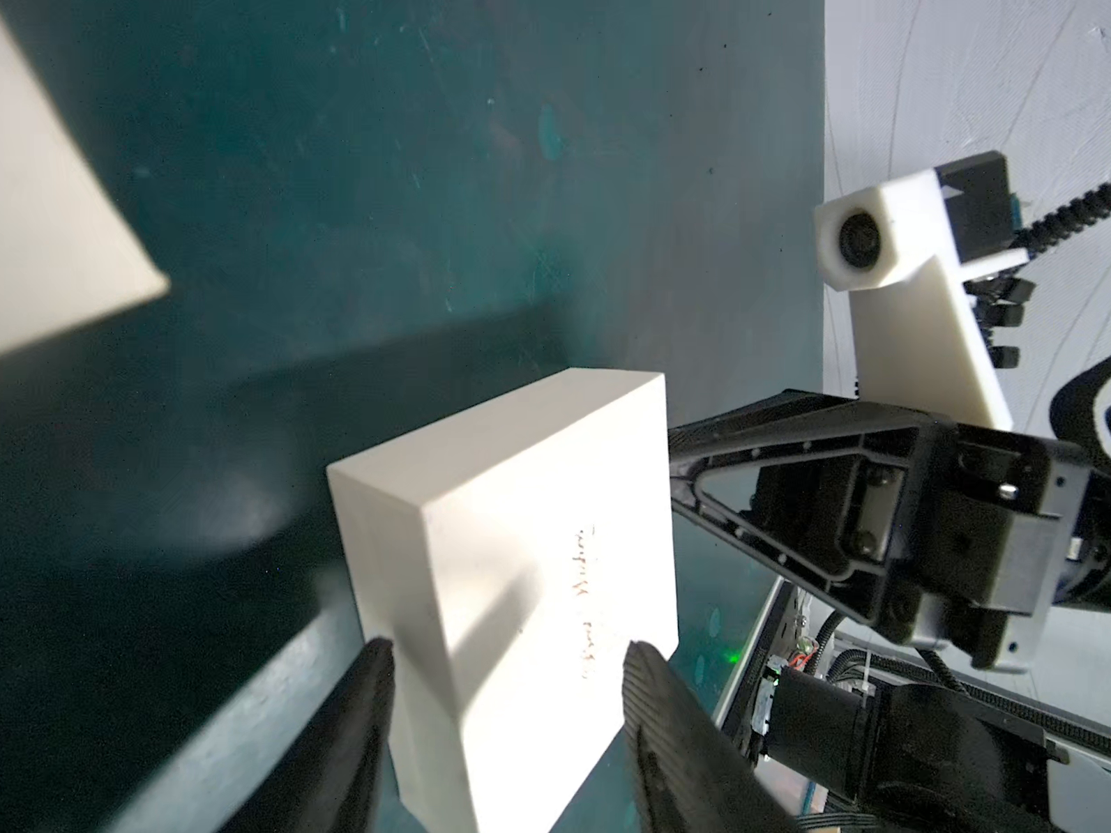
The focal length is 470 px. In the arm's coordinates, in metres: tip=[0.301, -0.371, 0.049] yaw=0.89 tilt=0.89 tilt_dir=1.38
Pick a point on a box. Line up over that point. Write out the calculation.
Box: pixel (501, 536)
Going straight down, the gripper lands at: (506, 665)
Gap right in the image ≈ 0.000 m
Gap up in the image ≈ 0.026 m
Image right, in the arm's axes = (cos(yaw), sin(yaw)) = (cos(0.89), sin(0.89)) = (0.629, 0.777)
Image up, in the arm's axes = (-sin(yaw), cos(yaw)) = (-0.777, 0.629)
Move = gap right · image right + gap up · image up = 0.000 · (0.629, 0.777) + 0.026 · (-0.777, 0.629) = (-0.020, 0.016) m
Target = tip + move = (0.301, -0.371) + (-0.020, 0.016) = (0.281, -0.355) m
Length of the move = √((-0.020)² + 0.016²) = 0.026 m
Already lined up (within 0.02 m)? 0.026 ≥ 0.02, so no
